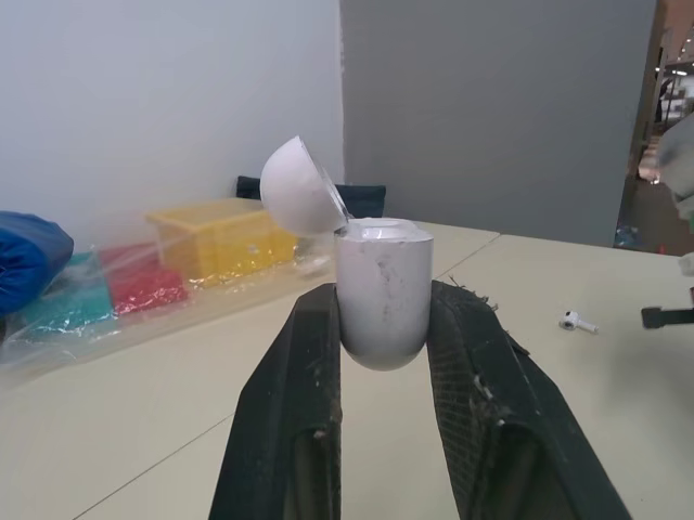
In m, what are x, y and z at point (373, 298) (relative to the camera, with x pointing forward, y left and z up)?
(0.082, -0.005, -0.007)

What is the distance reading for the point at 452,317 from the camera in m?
0.077

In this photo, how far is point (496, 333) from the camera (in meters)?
0.072

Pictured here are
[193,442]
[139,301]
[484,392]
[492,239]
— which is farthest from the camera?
[492,239]

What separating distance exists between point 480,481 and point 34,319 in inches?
18.61

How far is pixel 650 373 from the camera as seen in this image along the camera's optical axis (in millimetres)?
304

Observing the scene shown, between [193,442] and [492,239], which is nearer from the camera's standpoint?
[193,442]

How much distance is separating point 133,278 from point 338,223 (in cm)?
45.7

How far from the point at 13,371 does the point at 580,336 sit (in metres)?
0.480

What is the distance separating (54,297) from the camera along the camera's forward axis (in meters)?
0.433

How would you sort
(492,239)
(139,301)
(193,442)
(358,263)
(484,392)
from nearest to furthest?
1. (484,392)
2. (358,263)
3. (193,442)
4. (139,301)
5. (492,239)

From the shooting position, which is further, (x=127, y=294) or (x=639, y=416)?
(x=127, y=294)

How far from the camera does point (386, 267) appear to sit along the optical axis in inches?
3.18

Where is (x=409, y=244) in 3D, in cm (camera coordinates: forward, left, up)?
(8.1, -1.2, 0.3)

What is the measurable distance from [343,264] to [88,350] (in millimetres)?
377

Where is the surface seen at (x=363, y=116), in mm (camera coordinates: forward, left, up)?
(899, -33, 311)

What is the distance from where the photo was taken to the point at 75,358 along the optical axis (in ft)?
1.188

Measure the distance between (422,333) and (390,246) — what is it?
2.0 centimetres

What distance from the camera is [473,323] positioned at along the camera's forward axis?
0.244ft

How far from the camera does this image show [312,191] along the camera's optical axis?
0.090 m

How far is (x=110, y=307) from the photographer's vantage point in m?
0.428

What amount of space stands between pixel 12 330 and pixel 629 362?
540 millimetres
